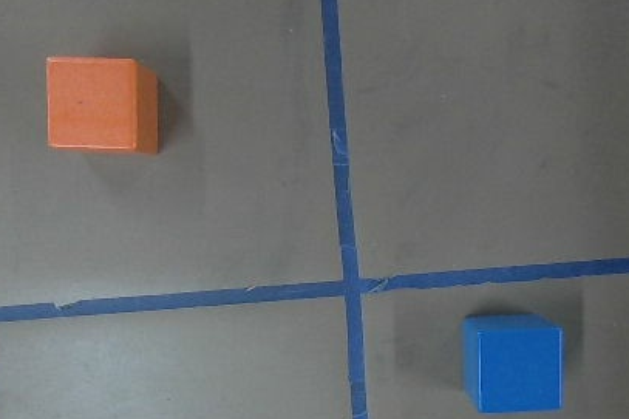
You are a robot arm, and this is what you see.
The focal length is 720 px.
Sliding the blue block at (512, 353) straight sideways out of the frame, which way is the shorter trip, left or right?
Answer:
right
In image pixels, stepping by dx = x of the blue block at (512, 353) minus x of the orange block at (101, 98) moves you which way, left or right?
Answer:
right
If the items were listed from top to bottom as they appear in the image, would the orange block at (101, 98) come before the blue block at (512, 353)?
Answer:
yes
